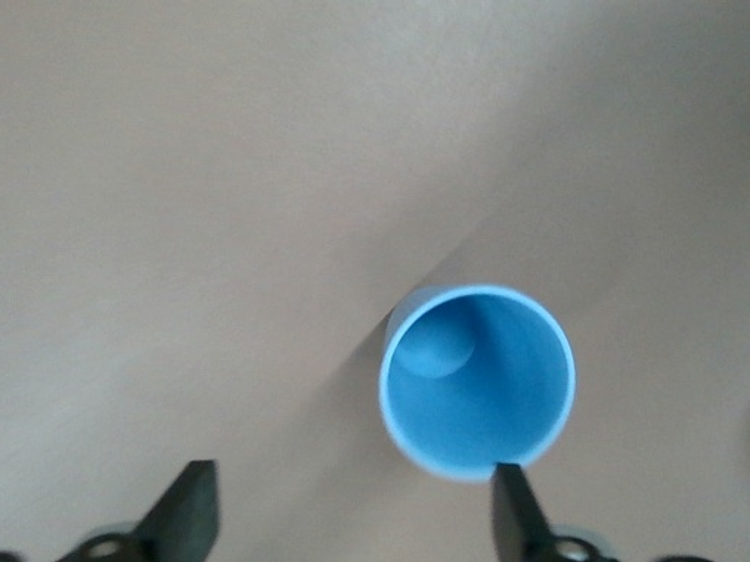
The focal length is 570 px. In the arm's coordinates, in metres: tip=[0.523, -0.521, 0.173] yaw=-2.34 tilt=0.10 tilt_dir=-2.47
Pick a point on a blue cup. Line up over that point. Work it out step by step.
Blue cup: pixel (477, 379)
Where the gripper would land: (343, 364)
Offset right in the picture: about 0.073 m
Offset up in the picture: about -0.004 m
Picture right, in the arm's axes = (cos(yaw), sin(yaw)) = (cos(-2.34), sin(-2.34)) = (-0.696, -0.718)
Picture up, in the arm's axes = (-sin(yaw), cos(yaw)) = (0.718, -0.696)
Move = offset right * picture right + offset up * picture up = 0.073 * (-0.696, -0.718) + (-0.004) * (0.718, -0.696) = (-0.054, -0.050) m
New position = tip + move = (0.523, -0.521) + (-0.054, -0.050) = (0.469, -0.571) m
Length of the move = sqrt((-0.054)^2 + (-0.050)^2) = 0.074 m
Lined up to begin with (within 0.02 m)? 0.074 >= 0.02, so no
